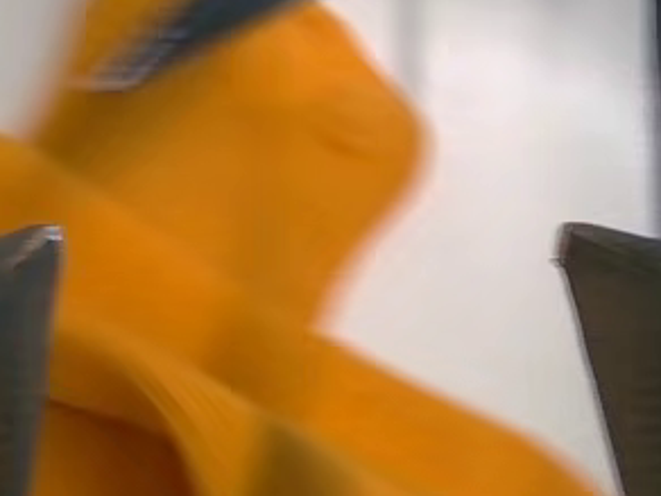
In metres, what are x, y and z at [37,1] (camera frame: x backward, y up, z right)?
(-0.207, 0.060, -0.071)

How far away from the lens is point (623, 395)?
0.293ft

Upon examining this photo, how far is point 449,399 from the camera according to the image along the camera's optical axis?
0.19m

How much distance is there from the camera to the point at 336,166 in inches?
8.63

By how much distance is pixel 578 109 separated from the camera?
28.9 centimetres

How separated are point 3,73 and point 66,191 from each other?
4.1cm

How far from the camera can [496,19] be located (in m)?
0.30

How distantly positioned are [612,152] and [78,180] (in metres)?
0.17

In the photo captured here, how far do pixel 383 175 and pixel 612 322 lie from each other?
0.450 feet

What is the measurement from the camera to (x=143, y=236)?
0.582ft

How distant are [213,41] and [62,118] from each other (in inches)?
2.43

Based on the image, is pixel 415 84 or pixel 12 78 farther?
pixel 415 84

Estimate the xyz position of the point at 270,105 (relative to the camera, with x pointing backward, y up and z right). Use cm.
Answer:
(-21.8, 3.5, -1.5)

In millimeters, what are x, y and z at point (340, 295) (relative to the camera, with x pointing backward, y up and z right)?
(-204, -10, 2)

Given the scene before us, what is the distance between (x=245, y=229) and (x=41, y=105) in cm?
5.3

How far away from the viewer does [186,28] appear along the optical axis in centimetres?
13.8

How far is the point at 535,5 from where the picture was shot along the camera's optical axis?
0.31 meters

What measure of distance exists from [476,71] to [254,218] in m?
0.11

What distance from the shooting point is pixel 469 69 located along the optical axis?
0.900 ft
